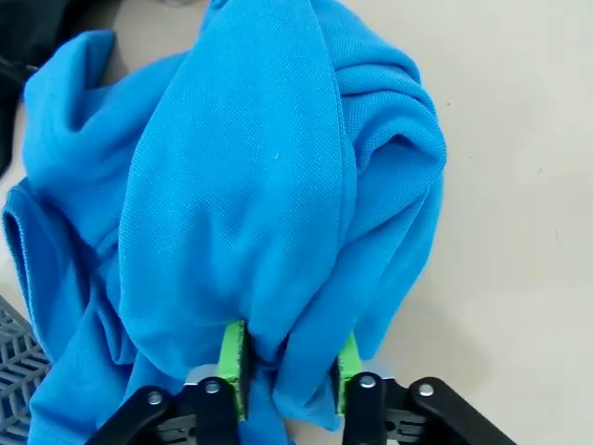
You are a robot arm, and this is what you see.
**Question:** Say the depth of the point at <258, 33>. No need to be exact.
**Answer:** 103 mm

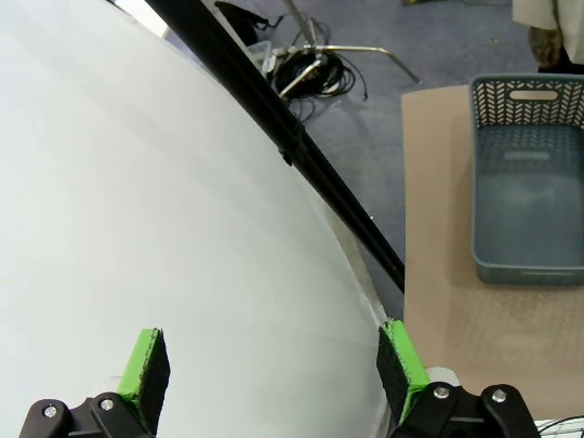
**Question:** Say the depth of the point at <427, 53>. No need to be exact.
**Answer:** 1812 mm

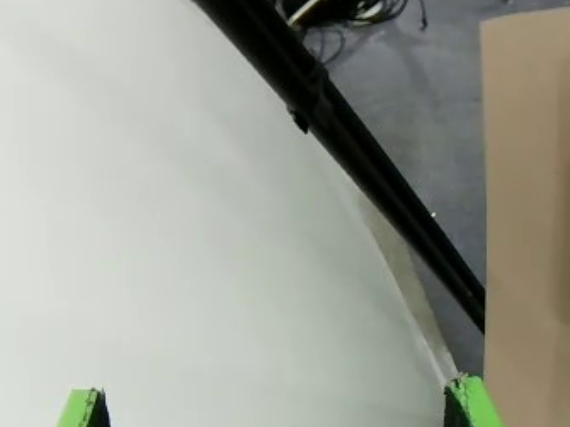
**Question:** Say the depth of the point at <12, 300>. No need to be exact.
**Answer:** 404 mm

